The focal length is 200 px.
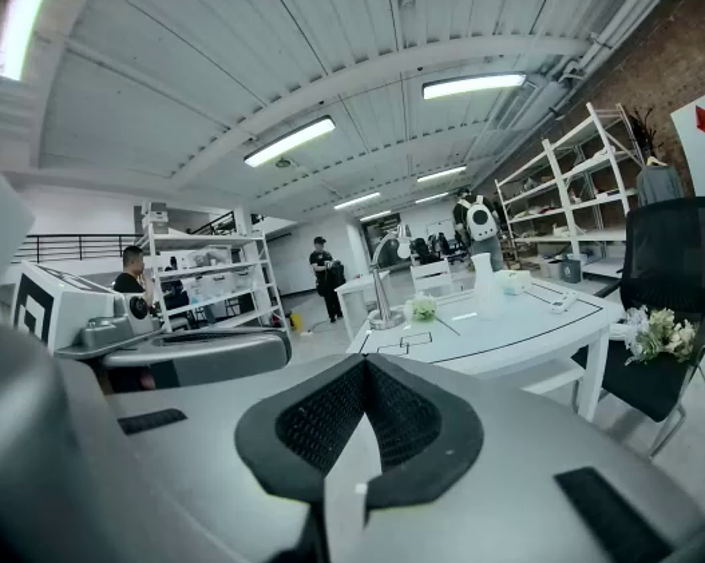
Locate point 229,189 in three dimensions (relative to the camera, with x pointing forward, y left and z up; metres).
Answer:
(3.232, 2.327, 1.648)

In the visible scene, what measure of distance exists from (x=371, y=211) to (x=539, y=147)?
13.571 ft

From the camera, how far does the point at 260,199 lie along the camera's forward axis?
401.8 cm

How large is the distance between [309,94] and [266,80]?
0.44 metres

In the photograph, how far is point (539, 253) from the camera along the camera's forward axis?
10.363ft

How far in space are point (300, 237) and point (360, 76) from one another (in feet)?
14.40

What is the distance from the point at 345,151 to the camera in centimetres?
305.2

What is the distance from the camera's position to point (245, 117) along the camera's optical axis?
1.67m

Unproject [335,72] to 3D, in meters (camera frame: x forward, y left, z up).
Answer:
(1.341, 0.208, 1.974)

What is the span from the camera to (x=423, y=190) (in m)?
4.79

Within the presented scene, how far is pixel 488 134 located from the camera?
110.96 inches

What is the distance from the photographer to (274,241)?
5590 mm

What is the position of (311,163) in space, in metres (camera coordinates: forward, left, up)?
(3.207, 0.770, 2.075)

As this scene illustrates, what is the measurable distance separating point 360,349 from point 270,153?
2.38 metres

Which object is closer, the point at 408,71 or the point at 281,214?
the point at 408,71

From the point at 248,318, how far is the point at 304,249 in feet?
9.04

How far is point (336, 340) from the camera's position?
2975 mm

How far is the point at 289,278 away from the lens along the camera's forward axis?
5608 mm

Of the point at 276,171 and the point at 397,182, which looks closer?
the point at 276,171

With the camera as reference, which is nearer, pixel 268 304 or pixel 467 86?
pixel 467 86

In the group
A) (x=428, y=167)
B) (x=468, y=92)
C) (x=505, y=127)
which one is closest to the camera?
(x=468, y=92)

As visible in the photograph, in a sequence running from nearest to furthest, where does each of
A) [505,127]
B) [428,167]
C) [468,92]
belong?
[468,92] < [505,127] < [428,167]

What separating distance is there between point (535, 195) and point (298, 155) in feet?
14.91
